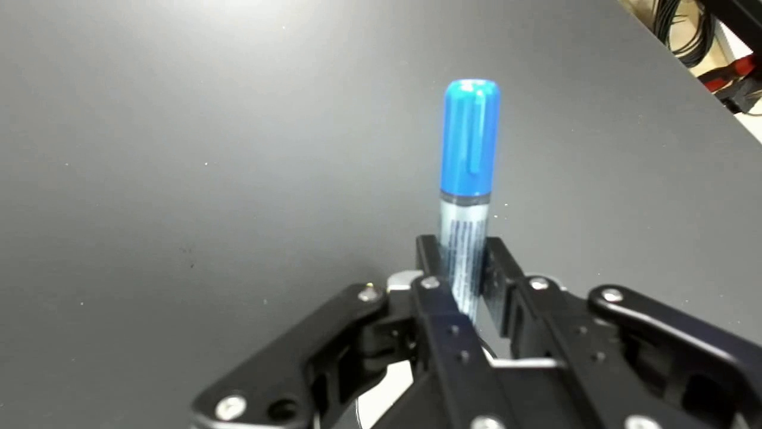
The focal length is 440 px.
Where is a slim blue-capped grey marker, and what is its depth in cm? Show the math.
Location: (472, 96)
Edge pixels: (439, 198), (489, 200)
Apparent size = √((489 - 439)² + (200 - 198)²) = 50 px
True size ≈ 1.7 cm
Distance from the camera = focal length × true size / apparent size = 440 × 1.7 / 50 = 15.0 cm
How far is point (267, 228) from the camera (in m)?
0.35
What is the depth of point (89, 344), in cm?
34.2
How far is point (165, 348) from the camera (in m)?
0.34
